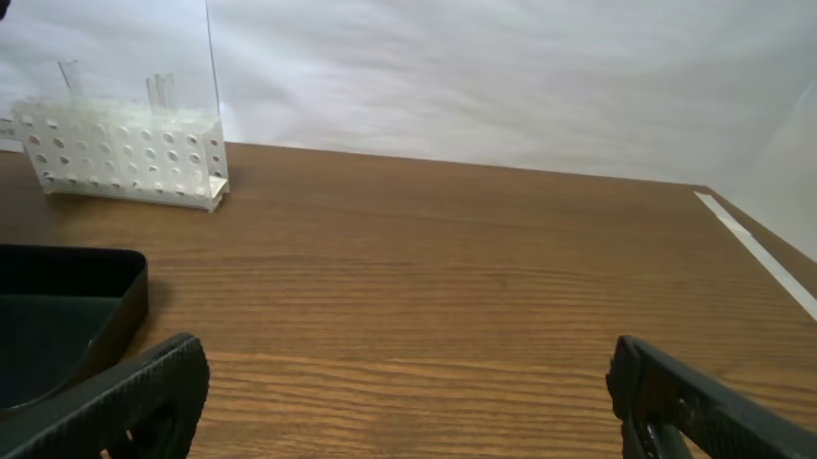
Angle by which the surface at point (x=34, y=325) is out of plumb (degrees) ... 90 deg
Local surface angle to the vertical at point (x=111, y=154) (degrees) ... 0 deg
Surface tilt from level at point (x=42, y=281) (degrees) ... 80 deg
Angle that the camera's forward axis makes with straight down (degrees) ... 58 deg
